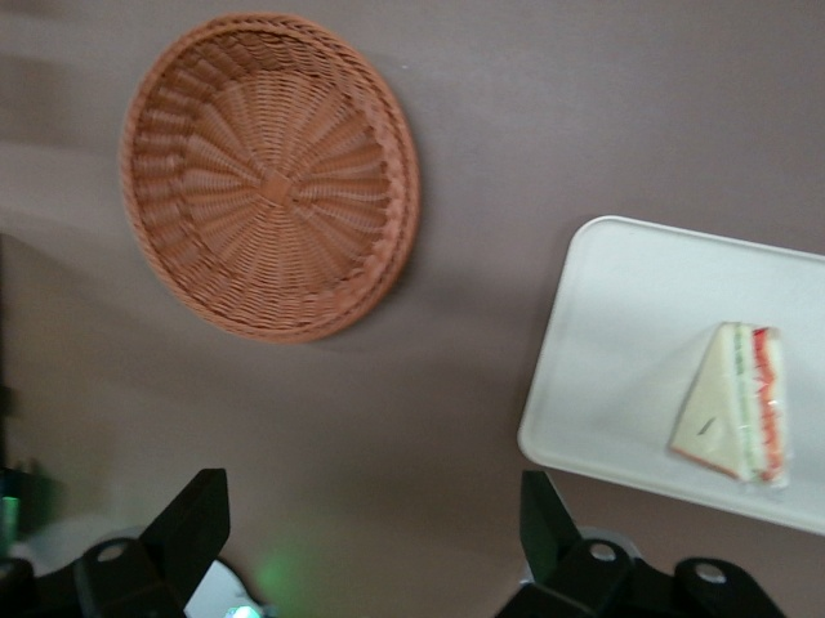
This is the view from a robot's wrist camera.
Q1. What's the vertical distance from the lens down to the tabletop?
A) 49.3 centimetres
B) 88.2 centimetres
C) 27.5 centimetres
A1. A

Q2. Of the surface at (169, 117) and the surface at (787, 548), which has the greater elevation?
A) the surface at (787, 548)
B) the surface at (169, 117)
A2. B

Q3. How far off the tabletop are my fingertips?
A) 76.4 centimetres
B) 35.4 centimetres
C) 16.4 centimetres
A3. B

